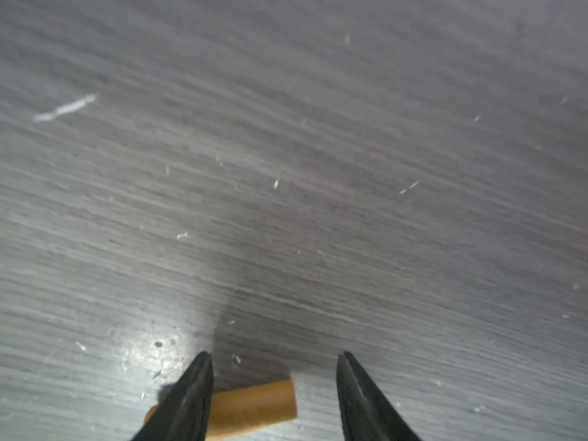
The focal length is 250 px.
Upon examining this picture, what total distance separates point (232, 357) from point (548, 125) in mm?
173

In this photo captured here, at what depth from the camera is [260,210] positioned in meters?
0.10

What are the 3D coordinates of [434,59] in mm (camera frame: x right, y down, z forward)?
(60, -65, 112)

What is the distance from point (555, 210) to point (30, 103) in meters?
0.23

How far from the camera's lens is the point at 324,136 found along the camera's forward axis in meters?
0.10

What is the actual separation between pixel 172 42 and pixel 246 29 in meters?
0.03

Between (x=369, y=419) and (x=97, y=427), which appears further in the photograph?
(x=97, y=427)

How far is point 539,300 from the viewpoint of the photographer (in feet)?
0.42

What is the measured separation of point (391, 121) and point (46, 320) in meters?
0.16

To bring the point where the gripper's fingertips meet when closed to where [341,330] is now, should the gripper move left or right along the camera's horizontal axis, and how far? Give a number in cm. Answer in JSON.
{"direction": "right", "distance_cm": 2.9}

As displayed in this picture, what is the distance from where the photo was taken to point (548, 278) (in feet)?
0.42

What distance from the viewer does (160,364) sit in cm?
9.7

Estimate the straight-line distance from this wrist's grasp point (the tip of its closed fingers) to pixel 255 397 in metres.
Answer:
0.02

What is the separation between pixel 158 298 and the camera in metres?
0.10

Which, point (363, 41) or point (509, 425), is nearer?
point (363, 41)

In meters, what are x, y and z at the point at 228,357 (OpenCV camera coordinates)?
(-0.028, 0.054, 0.102)

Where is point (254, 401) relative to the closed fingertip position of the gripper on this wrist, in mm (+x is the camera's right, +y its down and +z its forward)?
(-8, 15, 2)

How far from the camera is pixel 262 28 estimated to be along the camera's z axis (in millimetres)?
98

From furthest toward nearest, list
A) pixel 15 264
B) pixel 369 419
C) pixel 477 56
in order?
pixel 477 56 → pixel 15 264 → pixel 369 419

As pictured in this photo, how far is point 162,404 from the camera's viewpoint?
0.06m

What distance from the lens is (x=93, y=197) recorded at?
0.09 metres

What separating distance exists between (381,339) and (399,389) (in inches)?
0.96

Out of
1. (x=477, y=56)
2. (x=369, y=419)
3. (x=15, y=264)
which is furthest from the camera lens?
(x=477, y=56)

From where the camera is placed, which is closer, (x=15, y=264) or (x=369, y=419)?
(x=369, y=419)

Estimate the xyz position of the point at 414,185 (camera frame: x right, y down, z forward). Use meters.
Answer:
(0.052, -0.014, 0.113)

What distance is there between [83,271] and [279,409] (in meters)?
0.09

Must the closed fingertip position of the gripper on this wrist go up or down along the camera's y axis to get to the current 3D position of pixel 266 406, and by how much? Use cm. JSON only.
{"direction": "down", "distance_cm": 1.7}
